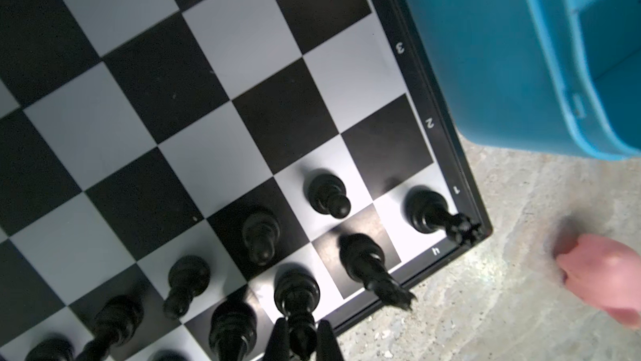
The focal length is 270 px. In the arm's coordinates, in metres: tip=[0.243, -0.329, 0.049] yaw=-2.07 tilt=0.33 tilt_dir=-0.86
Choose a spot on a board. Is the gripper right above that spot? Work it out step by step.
Board: pixel (150, 73)
Spot straight below the gripper: (292, 311)
Error right in the image ≈ -0.050 m
Error up in the image ≈ 0.085 m
Image right, in the arm's axes = (cos(yaw), sin(yaw)) = (cos(-2.07), sin(-2.07)) = (-0.479, -0.878)
Image up, in the arm's axes = (-sin(yaw), cos(yaw)) = (0.878, -0.479)
Move = error right × image right + error up × image up = -0.050 × (-0.479, -0.878) + 0.085 × (0.878, -0.479) = (0.099, 0.003) m
New position = tip + move = (0.243, -0.329) + (0.099, 0.003) = (0.342, -0.326) m
Length of the move = √(0.099² + 0.003²) = 0.099 m
Lined up (within 0.02 m)? 0.099 ≥ 0.02, so no
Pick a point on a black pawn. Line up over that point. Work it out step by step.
Black pawn: pixel (190, 272)
Spot straight below the gripper: (292, 311)
Error right in the image ≈ -0.039 m
Error up in the image ≈ 0.015 m
Image right, in the arm's axes = (cos(yaw), sin(yaw)) = (cos(-2.07), sin(-2.07)) = (-0.479, -0.878)
Image up, in the arm's axes = (-sin(yaw), cos(yaw)) = (0.878, -0.479)
Move = error right × image right + error up × image up = -0.039 × (-0.479, -0.878) + 0.015 × (0.878, -0.479) = (0.032, 0.027) m
New position = tip + move = (0.243, -0.329) + (0.032, 0.027) = (0.275, -0.302) m
Length of the move = √(0.032² + 0.027²) = 0.042 m
Already lined up (within 0.02 m)? 0.042 ≥ 0.02, so no
